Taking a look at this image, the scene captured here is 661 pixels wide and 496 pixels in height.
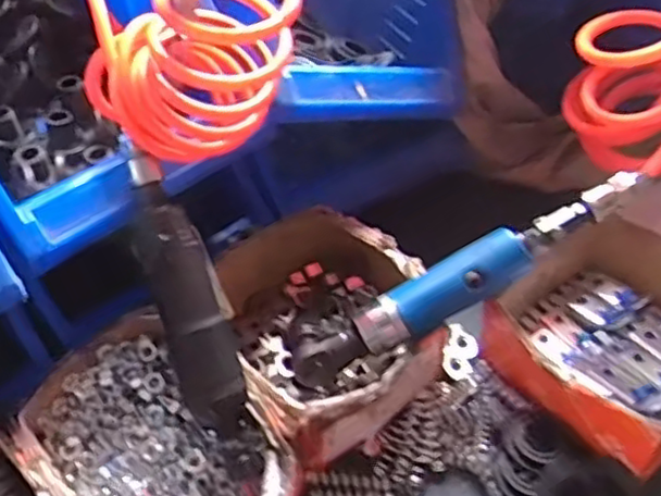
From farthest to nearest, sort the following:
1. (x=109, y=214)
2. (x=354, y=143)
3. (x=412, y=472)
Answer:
(x=354, y=143) → (x=412, y=472) → (x=109, y=214)

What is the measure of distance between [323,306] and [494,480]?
6.99 inches

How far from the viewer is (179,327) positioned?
461mm

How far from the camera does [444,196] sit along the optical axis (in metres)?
0.71

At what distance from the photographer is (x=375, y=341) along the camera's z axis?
0.50 meters

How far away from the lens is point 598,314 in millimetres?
573

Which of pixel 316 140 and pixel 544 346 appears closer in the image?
pixel 544 346

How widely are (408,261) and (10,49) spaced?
1.167 ft

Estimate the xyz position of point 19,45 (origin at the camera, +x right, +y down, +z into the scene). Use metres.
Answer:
(-0.250, -0.163, 0.582)

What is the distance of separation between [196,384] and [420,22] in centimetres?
36.7

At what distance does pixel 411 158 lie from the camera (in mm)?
711

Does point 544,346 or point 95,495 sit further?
point 544,346

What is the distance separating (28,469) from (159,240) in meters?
0.16

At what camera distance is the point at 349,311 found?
1.931 feet

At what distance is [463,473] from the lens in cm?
51.6

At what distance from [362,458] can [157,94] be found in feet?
0.92

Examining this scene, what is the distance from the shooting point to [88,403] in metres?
0.51

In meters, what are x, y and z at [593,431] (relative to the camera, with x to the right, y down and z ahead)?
(0.170, 0.118, 0.495)

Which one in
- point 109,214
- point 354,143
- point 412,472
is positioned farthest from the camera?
point 354,143

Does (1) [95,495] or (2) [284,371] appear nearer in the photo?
(1) [95,495]

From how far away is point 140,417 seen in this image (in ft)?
1.69

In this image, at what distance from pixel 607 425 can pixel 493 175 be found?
26.4cm

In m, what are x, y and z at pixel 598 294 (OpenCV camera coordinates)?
(0.206, 0.035, 0.585)
